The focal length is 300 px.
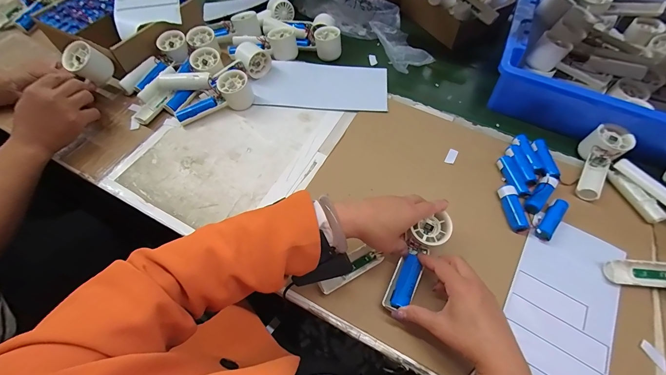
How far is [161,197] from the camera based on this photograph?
1.616 ft

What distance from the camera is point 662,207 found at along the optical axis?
1.510 feet

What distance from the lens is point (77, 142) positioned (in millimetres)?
525

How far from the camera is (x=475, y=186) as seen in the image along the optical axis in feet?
1.682

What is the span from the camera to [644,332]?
0.384 metres

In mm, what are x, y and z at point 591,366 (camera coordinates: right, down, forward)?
(317, 220, 364)

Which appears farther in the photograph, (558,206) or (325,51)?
(325,51)

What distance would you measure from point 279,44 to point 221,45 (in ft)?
0.458

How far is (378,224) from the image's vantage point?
0.335 m

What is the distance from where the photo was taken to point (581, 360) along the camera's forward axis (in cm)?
36.8

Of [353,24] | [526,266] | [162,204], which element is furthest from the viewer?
[353,24]

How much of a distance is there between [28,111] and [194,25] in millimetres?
346

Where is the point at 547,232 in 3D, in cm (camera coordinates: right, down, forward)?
(31.6, 6.7, 43.8)

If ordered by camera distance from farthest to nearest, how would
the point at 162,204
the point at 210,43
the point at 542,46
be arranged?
the point at 210,43
the point at 542,46
the point at 162,204

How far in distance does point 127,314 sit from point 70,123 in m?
0.433

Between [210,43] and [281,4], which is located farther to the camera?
[281,4]

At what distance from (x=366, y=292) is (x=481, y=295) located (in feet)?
0.482

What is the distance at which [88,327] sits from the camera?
0.737ft

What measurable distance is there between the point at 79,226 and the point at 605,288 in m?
0.938

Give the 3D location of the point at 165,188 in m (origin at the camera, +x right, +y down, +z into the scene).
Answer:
(-0.283, 0.001, 0.501)

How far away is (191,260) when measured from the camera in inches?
11.45

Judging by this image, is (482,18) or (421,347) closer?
(421,347)

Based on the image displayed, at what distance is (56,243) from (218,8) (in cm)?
67.5
